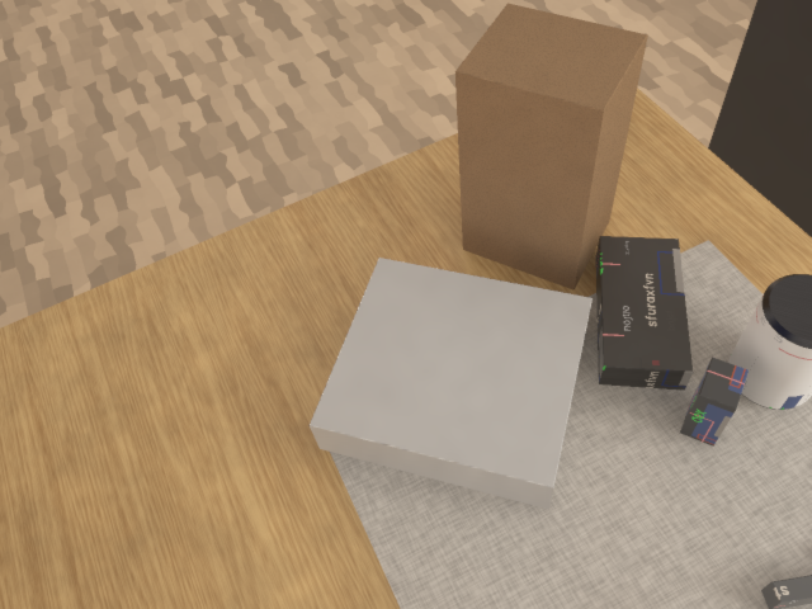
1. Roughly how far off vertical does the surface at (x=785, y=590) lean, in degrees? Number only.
90
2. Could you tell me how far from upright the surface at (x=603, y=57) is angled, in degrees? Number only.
90
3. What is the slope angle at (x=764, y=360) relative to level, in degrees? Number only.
90
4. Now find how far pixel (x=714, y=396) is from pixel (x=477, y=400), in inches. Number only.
8
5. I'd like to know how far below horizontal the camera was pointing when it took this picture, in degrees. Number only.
55
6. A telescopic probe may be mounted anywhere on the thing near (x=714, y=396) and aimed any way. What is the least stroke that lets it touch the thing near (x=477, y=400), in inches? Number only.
4
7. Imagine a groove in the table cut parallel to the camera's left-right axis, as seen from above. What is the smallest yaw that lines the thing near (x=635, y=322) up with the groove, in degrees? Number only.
83
